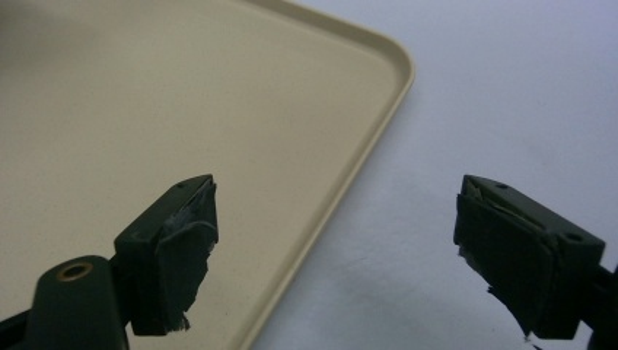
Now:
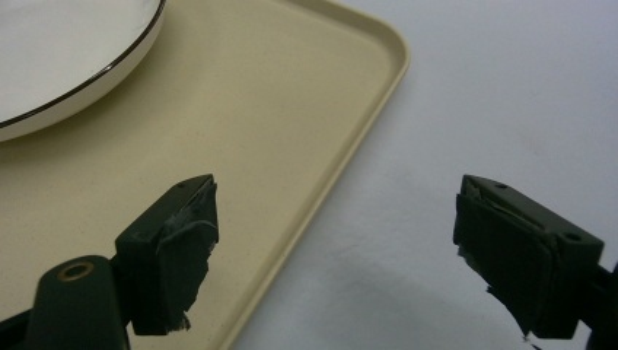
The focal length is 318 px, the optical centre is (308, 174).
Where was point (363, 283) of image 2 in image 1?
[372, 295]
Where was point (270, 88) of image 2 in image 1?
[278, 103]
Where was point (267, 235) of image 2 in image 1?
[277, 248]
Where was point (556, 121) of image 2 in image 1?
[563, 131]
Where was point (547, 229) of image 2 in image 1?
on the gripper
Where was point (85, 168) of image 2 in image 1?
[101, 184]
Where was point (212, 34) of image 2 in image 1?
[221, 52]
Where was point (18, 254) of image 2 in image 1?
[38, 268]
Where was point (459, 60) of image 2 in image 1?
[464, 72]
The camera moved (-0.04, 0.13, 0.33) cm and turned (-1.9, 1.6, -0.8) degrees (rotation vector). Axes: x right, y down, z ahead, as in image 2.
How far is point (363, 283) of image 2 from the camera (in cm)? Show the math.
Same point in image 1: (372, 295)
Lens distortion: small
Corrected for the turn = (372, 295) rotated by (1.9, -1.6, 0.8) degrees = (361, 283)
Disparity in x = 361 - 363 = -2 px, too small to triangulate
Depth by eye ≈ 14.4 cm
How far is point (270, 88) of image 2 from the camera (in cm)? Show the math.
Same point in image 1: (278, 103)
Lens distortion: small
Corrected for the turn = (278, 103) rotated by (1.9, -1.6, 0.8) degrees = (270, 91)
Disparity in y = 91 - 88 = 3 px, too small to triangulate
Depth by eye ≈ 19.1 cm
